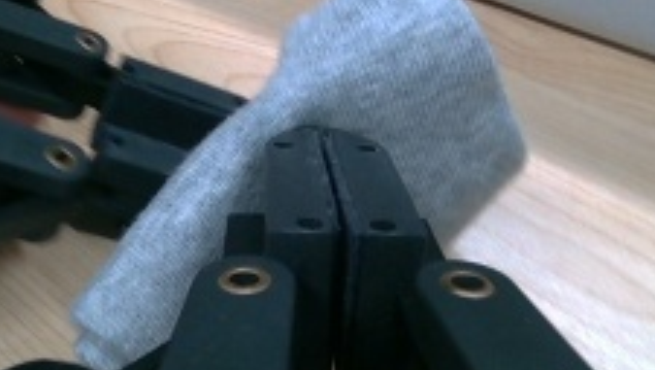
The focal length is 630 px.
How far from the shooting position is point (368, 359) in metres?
0.078

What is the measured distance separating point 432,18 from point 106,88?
7.9 centimetres

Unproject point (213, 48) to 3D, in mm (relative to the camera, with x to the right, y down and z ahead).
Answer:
(-36, -43, 194)

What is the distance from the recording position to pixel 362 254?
2.76 inches

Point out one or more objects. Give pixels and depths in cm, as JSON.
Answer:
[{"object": "sock", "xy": [379, 88], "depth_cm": 9.0}]

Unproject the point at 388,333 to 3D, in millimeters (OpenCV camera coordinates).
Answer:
(7, 18, 77)

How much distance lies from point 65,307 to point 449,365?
0.381 feet

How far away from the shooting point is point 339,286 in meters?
0.078

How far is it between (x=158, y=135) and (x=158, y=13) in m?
0.083

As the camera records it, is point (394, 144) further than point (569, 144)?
No

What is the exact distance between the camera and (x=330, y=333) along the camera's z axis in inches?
3.13

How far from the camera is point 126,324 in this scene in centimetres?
9.3

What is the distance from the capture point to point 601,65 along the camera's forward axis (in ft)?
0.584

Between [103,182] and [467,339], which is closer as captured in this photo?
[467,339]

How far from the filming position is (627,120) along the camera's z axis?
0.550 ft

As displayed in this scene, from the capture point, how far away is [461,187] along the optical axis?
107 millimetres

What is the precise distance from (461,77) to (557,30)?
0.106m

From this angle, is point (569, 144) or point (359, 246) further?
point (569, 144)
